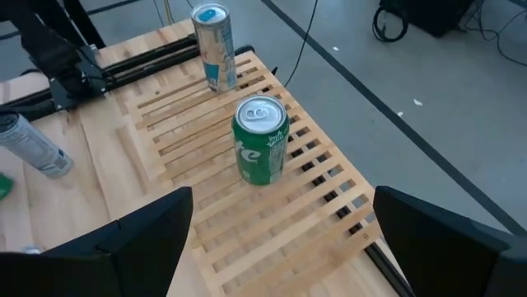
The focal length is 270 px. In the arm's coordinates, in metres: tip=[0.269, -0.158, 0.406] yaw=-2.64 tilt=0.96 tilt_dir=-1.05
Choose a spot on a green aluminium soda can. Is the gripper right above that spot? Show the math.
Green aluminium soda can: pixel (260, 120)
Where the gripper would land: (274, 286)
Error right in the picture ≈ -0.015 m
Error up in the picture ≈ 0.141 m
Picture right, in the arm's axes = (cos(yaw), sin(yaw)) = (cos(-2.64), sin(-2.64)) = (-0.877, -0.481)
Picture up, in the arm's axes = (-sin(yaw), cos(yaw)) = (0.481, -0.877)
Move = error right × picture right + error up × picture up = -0.015 × (-0.877, -0.481) + 0.141 × (0.481, -0.877) = (0.081, -0.116) m
New position = tip + move = (0.269, -0.158) + (0.081, -0.116) = (0.350, -0.274) m
Length of the move = √(0.081² + (-0.116)²) = 0.141 m
Lined up (within 0.02 m)? 0.141 ≥ 0.02, so no
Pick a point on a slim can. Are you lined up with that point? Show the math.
Slim can: pixel (211, 19)
Where the gripper would land: (274, 286)
Error right in the picture ≈ -0.083 m
Error up in the picture ≈ 0.306 m
Picture right, in the arm's axes = (cos(yaw), sin(yaw)) = (cos(-2.64), sin(-2.64)) = (-0.877, -0.481)
Picture up, in the arm's axes = (-sin(yaw), cos(yaw)) = (0.481, -0.877)
Move = error right × picture right + error up × picture up = -0.083 × (-0.877, -0.481) + 0.306 × (0.481, -0.877) = (0.220, -0.228) m
New position = tip + move = (0.269, -0.158) + (0.220, -0.228) = (0.489, -0.386) m
Length of the move = √(0.220² + (-0.228)²) = 0.317 m
Lined up (within 0.02 m)? 0.317 ≥ 0.02, so no
